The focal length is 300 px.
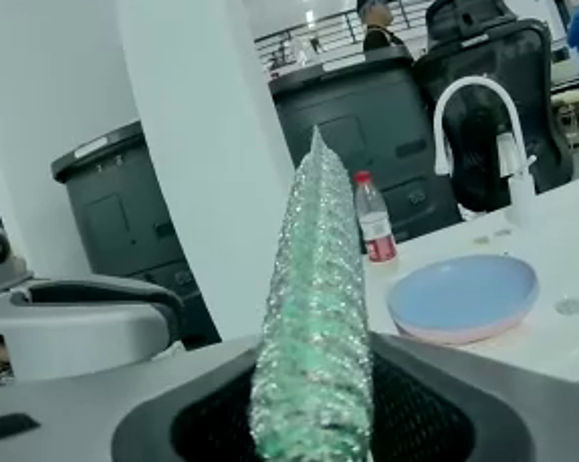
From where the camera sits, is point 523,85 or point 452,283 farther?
point 523,85

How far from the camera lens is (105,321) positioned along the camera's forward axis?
12.2 cm

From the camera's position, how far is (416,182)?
0.908 m

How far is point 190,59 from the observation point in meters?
0.466

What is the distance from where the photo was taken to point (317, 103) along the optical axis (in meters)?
0.855

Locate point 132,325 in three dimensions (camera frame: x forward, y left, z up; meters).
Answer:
(0.126, 0.068, -0.042)

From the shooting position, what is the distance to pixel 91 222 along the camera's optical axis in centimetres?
94.0

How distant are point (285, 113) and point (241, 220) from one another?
18.99 inches

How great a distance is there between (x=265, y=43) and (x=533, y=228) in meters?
6.082

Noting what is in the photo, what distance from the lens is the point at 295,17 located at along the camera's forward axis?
5.124m

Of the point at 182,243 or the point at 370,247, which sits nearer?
the point at 182,243

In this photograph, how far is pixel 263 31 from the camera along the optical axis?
521.4 cm

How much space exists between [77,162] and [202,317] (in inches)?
24.28

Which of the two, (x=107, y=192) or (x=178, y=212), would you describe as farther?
(x=107, y=192)

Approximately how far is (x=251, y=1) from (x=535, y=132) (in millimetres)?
6149

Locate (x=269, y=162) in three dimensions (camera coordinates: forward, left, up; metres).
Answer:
(0.498, 0.035, 0.113)

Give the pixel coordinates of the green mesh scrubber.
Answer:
(315, 313)

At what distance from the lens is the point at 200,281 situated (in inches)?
22.62
